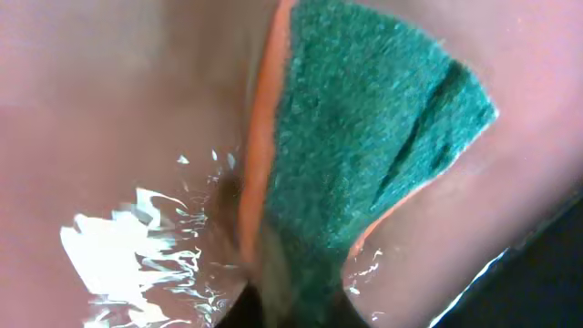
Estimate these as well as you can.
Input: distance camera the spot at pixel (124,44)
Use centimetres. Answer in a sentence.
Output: From the look of it, the spot at pixel (124,44) is 7.0cm from the camera.
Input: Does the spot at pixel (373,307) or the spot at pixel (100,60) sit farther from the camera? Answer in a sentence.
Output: Depth comparison of the spot at pixel (373,307) and the spot at pixel (100,60): the farther is the spot at pixel (373,307).
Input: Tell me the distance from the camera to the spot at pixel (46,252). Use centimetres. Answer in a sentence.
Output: Looking through the camera, the spot at pixel (46,252) is about 8.6cm away.
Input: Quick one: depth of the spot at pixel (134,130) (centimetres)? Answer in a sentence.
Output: The spot at pixel (134,130) has a depth from the camera of 7.8cm.
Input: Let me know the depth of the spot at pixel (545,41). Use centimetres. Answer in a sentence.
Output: In this image, the depth of the spot at pixel (545,41) is roughly 7.9cm.
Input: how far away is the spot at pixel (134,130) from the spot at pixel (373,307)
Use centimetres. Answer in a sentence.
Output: The Euclidean distance from the spot at pixel (373,307) to the spot at pixel (134,130) measures 9.6cm.
